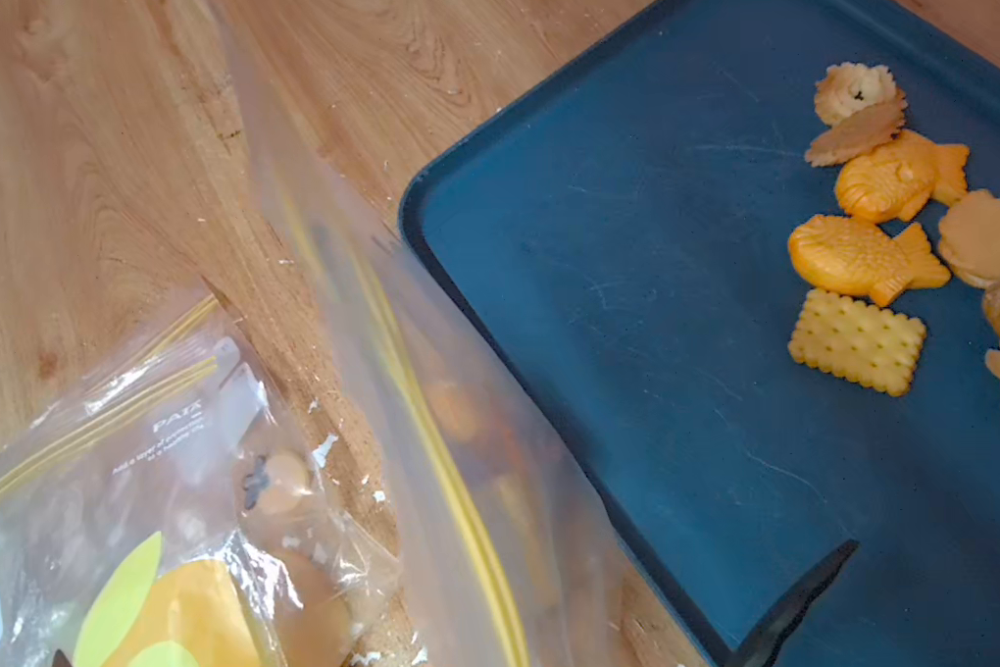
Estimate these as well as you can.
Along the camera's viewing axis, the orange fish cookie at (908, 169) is 11.4 inches out.
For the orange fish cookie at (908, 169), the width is 1.3 inches.
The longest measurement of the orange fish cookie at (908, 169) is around 2.5 inches.
